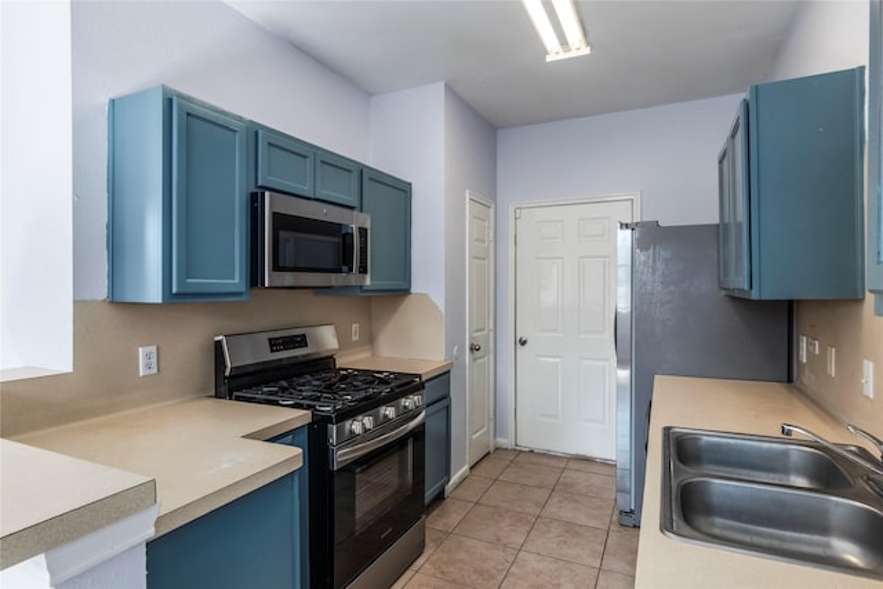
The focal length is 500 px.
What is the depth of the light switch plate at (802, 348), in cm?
239.8
